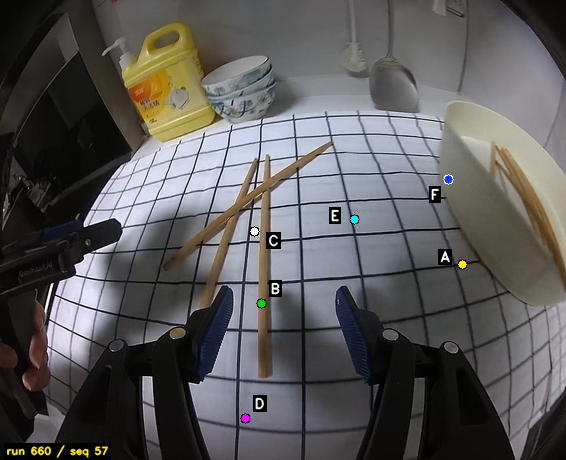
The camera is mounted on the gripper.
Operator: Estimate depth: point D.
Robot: roughly 116 mm
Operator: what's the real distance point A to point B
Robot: roughly 185 mm
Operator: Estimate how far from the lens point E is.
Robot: roughly 193 mm
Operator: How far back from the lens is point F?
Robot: roughly 169 mm
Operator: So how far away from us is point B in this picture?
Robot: roughly 162 mm
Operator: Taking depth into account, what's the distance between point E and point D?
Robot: roughly 189 mm
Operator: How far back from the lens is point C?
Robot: roughly 201 mm
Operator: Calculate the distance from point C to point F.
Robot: roughly 205 mm
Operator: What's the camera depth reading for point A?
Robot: roughly 151 mm
